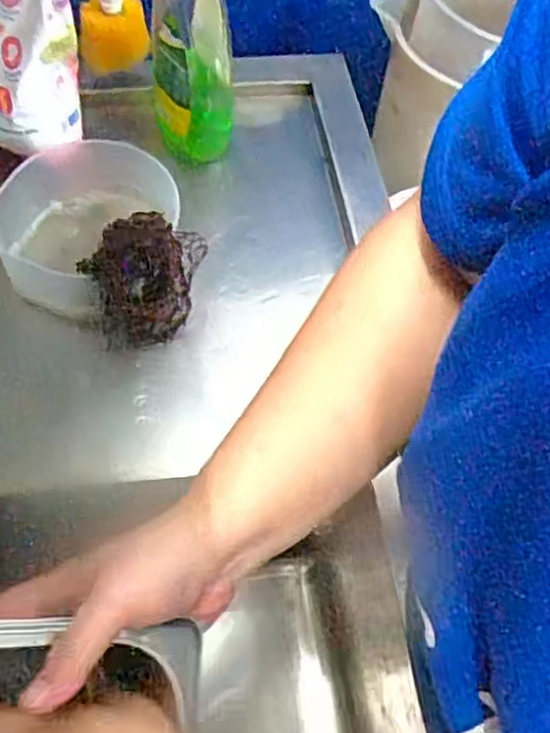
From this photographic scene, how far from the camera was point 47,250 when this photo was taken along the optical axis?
640 mm

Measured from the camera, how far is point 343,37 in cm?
78.4

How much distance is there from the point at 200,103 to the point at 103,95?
0.339 feet

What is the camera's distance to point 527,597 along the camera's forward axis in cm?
27.5

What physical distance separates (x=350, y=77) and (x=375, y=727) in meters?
0.69

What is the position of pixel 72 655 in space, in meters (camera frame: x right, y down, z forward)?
(-0.092, 0.130, 0.323)

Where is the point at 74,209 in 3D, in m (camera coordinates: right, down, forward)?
(-0.185, -0.145, 0.646)

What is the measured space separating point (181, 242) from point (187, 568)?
0.30 m

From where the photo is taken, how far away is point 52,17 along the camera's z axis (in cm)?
56.8

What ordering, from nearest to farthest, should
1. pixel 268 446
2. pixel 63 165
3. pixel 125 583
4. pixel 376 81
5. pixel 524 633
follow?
1. pixel 524 633
2. pixel 125 583
3. pixel 268 446
4. pixel 63 165
5. pixel 376 81

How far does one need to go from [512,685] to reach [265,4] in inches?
26.70

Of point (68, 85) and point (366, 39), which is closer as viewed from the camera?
point (68, 85)

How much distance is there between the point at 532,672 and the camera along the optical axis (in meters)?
0.27

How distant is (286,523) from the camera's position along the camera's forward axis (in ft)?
1.24

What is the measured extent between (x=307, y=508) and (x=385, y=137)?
61.9 cm

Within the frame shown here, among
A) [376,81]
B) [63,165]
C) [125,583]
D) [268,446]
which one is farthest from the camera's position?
[376,81]

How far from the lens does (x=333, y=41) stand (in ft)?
2.59

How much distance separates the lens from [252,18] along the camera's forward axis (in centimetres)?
74.7

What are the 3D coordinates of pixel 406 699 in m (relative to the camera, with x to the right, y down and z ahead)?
(0.125, 0.318, 0.699)

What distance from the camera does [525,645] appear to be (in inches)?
10.66

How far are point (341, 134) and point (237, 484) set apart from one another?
598mm

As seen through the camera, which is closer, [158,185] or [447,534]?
[447,534]

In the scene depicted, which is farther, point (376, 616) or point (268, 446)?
point (376, 616)
